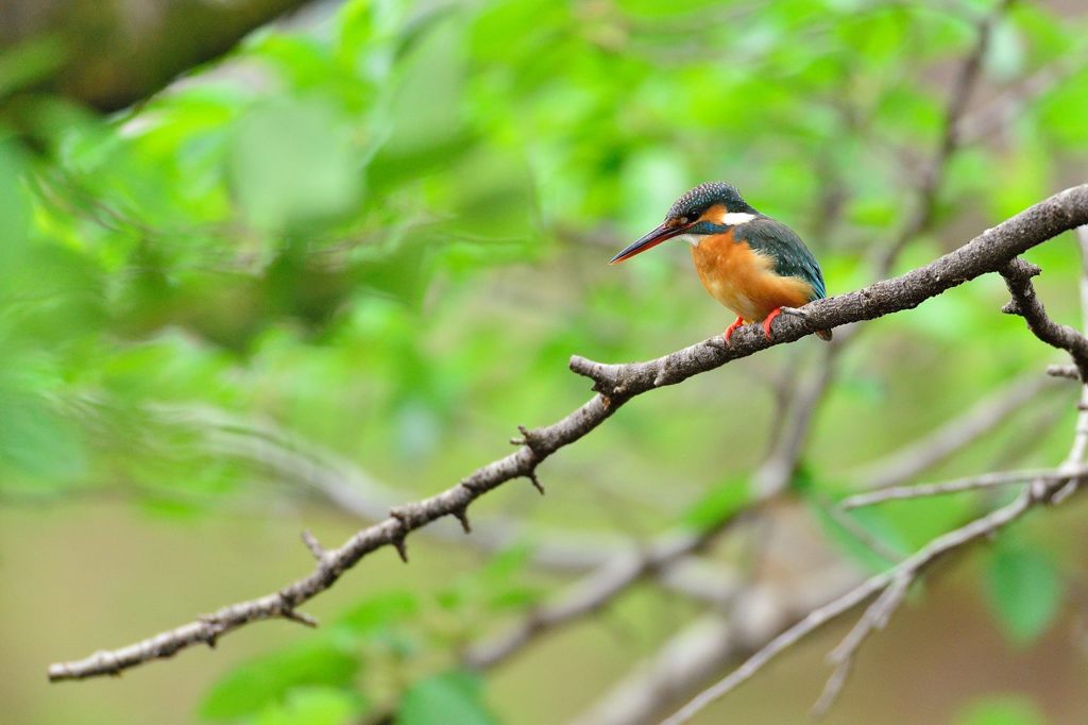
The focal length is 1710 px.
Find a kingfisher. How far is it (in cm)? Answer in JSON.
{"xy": [738, 256], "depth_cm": 84.8}
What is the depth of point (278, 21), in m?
1.26
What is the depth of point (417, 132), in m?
0.81
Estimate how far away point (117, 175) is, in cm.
83.1
